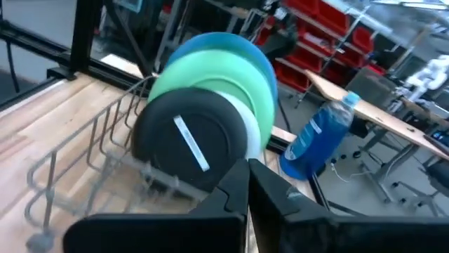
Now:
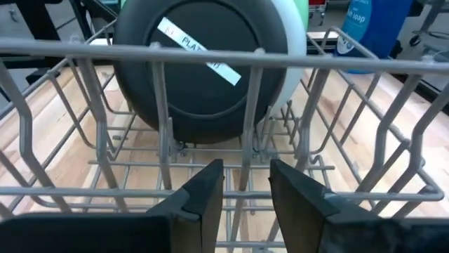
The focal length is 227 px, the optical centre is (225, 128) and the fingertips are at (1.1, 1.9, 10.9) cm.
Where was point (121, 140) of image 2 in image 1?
[111, 168]
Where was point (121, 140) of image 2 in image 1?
[111, 169]
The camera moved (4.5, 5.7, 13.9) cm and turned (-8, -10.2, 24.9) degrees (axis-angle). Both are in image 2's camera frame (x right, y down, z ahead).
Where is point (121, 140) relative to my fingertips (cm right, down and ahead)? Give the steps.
Match in image 1: (111, 168)
Lens distortion: small
Without the rotation = (111, 168) rotated by (8, 10.2, -24.9) degrees = (177, 167)
Disparity in x = 177 - 121 = 56 px
Pixels from centre = 177 - 225 = -48 px
Depth = (focal length × move right - pixels from centre × move ahead) / disparity = (227 × 4.5 - (-48) × 13.9) / 56 = (1021.5 - (-667.2)) / 56 = 1688.7 / 56 = 30.2 cm
Right of the camera ≈ -14.0 cm
Down from the camera ≈ 1.6 cm
Offset = (right, down, depth) - fingertips = (-14.0, 1.6, 30.2) - (1.1, 1.9, 10.9) = (-15.1, -0.3, 19.3) cm
Between the fingers? no
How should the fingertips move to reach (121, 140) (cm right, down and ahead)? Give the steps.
Match in image 1: (111, 169)
Lens distortion: small
Without the rotation = (111, 169) rotated by (8, 10.2, -24.9) degrees = (177, 168)
Disparity in x = 177 - 121 = 56 px
Pixels from centre = 177 - 225 = -48 px
Depth = (focal length × move right - pixels from centre × move ahead) / disparity = (227 × 4.5 - (-48) × 13.9) / 56 = (1021.5 - (-667.2)) / 56 = 1688.7 / 56 = 30.2 cm
Right of the camera ≈ -14.0 cm
Down from the camera ≈ 1.7 cm
Offset = (right, down, depth) - fingertips = (-14.0, 1.7, 30.2) - (1.1, 1.9, 10.9) = (-15.1, -0.2, 19.3) cm
Between the fingers? no
